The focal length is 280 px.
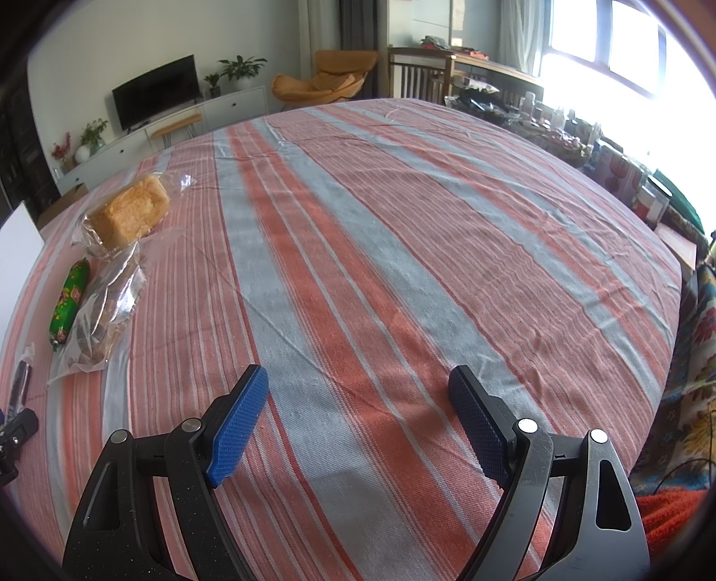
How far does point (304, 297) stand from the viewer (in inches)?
6.10

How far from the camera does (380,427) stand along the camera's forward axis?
0.353 feet

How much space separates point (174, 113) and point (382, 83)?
1926mm

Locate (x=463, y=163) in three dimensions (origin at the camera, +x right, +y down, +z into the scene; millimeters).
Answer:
(130, -157, 284)

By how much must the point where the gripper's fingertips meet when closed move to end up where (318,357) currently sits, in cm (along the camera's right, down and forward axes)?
(-1.8, -0.6, 0.1)

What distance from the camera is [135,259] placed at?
14.9 centimetres

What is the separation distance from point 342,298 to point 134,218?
0.194 m

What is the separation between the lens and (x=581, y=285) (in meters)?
0.157

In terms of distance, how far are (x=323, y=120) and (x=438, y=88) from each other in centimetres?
172.2

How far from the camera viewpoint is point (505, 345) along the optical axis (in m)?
0.131

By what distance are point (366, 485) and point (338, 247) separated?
5.59 inches

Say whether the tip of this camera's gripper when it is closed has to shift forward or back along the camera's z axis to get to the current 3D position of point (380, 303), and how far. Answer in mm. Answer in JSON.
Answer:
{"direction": "forward", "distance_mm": 23}

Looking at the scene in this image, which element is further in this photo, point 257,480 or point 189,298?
point 189,298

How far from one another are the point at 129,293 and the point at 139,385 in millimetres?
68

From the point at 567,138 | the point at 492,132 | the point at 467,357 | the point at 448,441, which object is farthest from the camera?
the point at 567,138

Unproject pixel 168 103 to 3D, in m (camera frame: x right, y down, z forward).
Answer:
(-1.793, -1.848, 1.712)

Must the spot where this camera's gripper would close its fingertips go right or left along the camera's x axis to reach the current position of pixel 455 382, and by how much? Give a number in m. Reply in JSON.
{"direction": "right", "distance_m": 0.042}

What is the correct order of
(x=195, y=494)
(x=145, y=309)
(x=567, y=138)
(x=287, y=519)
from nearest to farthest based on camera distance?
(x=195, y=494) < (x=287, y=519) < (x=145, y=309) < (x=567, y=138)

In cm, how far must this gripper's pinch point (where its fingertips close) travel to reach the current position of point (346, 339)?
1.7

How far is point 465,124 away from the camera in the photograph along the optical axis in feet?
1.378

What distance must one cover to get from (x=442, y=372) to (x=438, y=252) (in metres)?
0.088

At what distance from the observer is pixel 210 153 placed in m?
0.344

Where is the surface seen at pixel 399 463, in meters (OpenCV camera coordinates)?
(0.019, 0.069, 0.097)

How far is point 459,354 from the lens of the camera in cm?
13.0

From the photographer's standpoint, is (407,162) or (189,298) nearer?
(189,298)

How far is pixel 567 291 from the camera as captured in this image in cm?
15.4

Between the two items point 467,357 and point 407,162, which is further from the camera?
point 407,162
